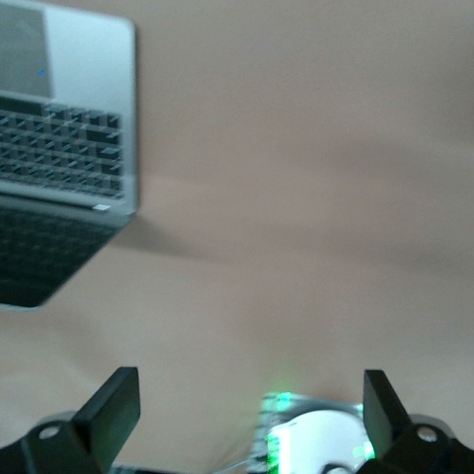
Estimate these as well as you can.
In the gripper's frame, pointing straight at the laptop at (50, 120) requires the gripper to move up.
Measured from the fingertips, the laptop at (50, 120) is 39.7 cm away.
